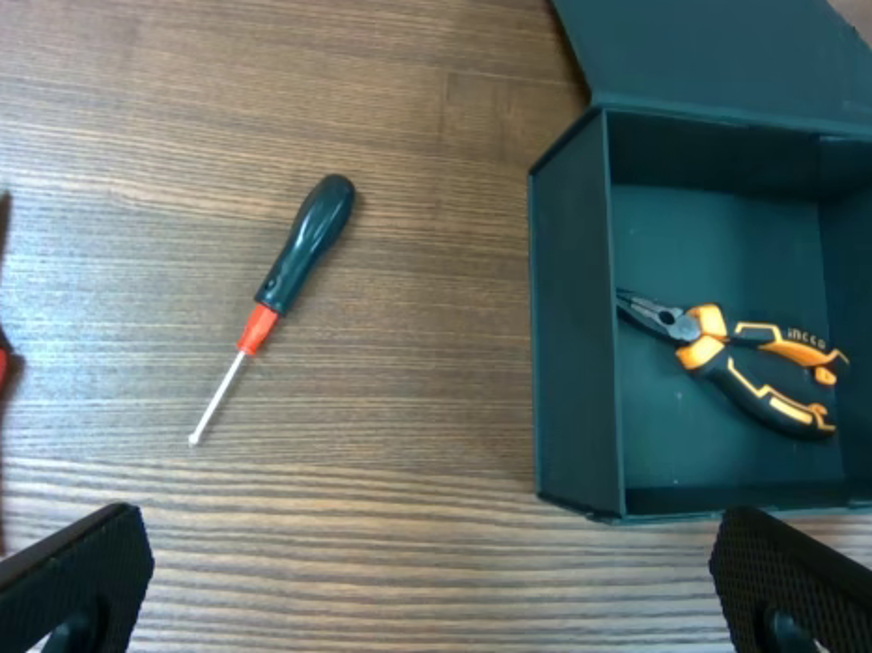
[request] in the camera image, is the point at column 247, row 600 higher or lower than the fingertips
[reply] Lower
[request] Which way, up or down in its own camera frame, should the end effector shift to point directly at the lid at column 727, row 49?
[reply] Up
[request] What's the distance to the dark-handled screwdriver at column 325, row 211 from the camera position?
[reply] 294 mm
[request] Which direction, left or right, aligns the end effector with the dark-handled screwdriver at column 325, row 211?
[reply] Left
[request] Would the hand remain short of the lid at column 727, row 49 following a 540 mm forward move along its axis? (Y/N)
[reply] N
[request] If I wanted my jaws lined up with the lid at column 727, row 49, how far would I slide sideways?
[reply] Right: 152 mm
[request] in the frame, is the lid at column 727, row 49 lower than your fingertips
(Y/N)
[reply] N
